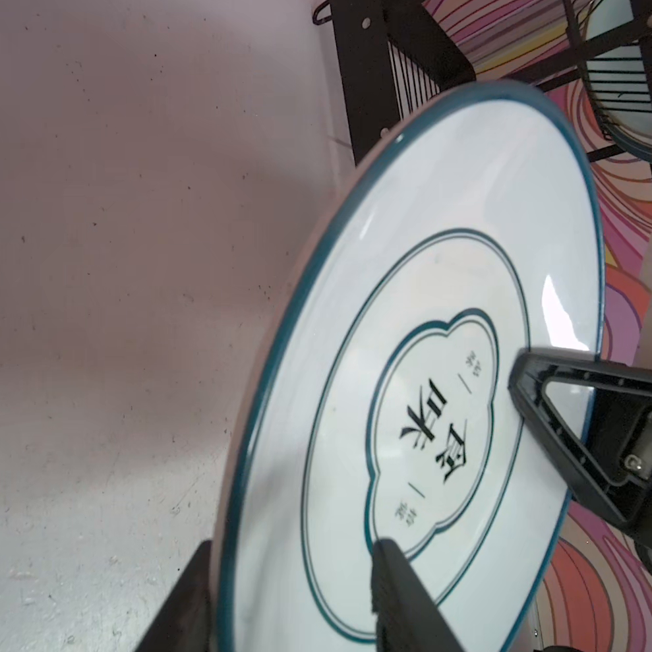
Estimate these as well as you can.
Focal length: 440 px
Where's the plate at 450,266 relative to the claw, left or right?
right
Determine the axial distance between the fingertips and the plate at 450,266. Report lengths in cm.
6.8
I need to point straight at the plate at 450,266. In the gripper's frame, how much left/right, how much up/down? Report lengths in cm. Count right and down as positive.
[4.8, -3.8]
